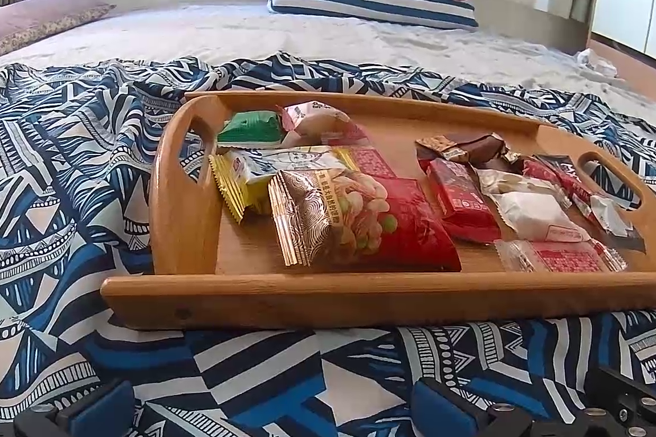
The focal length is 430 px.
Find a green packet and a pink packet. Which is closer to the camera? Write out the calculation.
Green packet: pixel (250, 128), depth ≈ 25.2 cm
Pink packet: pixel (318, 123), depth ≈ 27.8 cm
Depths: 25.2 < 27.8
Closer: green packet
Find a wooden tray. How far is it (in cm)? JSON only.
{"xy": [392, 302], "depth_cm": 16.2}
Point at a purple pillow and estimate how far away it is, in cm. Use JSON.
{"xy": [11, 32], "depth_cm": 90.9}
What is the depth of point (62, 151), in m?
0.290
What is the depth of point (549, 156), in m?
0.298
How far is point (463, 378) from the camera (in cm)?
15.6
